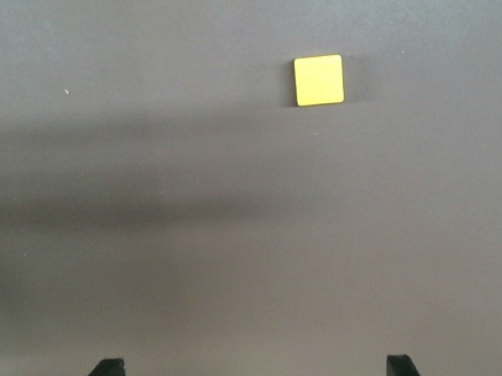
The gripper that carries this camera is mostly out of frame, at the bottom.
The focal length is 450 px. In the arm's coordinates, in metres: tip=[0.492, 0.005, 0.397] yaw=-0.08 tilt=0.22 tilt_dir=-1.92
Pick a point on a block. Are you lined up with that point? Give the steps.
Block: at (318, 80)
Spot straight below the gripper: (292, 146)
Error right in the image ≈ 0.029 m
Error up in the image ≈ 0.080 m
Image right, in the arm's axes = (cos(yaw), sin(yaw)) = (cos(-0.08), sin(-0.08)) = (0.997, -0.080)
Image up, in the arm's axes = (-sin(yaw), cos(yaw)) = (0.080, 0.997)
Move = error right × image right + error up × image up = 0.029 × (0.997, -0.080) + 0.080 × (0.080, 0.997) = (0.035, 0.077) m
New position = tip + move = (0.492, 0.005) + (0.035, 0.077) = (0.527, 0.082) m
Length of the move = √(0.035² + 0.077²) = 0.085 m
Lined up (within 0.02 m)? 0.085 ≥ 0.02, so no
